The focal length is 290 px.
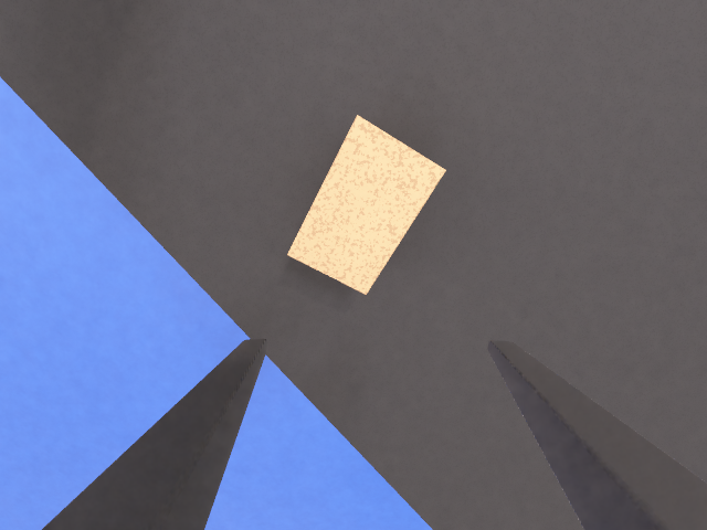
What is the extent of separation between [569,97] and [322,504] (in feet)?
6.319

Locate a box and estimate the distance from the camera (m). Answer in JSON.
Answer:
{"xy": [365, 207], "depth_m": 0.201}

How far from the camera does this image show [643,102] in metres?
0.227

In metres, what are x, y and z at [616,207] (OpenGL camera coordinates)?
(0.232, 0.051, -0.256)

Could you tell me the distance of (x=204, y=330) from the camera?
1.145 m

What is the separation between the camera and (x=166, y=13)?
211mm

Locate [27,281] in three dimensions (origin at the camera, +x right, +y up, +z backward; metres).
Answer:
(-1.207, -0.059, -1.077)

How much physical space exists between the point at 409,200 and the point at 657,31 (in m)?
0.221

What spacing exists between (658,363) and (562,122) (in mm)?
288

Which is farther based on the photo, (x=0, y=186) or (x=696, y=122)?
(x=0, y=186)

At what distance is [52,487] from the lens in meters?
1.508

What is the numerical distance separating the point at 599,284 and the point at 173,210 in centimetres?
40.7

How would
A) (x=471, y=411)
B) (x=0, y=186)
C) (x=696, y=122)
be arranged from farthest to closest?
(x=0, y=186), (x=471, y=411), (x=696, y=122)

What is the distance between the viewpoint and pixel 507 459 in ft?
1.227

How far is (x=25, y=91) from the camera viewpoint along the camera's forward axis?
23.0 centimetres

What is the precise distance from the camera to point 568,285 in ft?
0.932

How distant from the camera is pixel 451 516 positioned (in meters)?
0.418

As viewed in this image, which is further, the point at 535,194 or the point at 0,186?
the point at 0,186
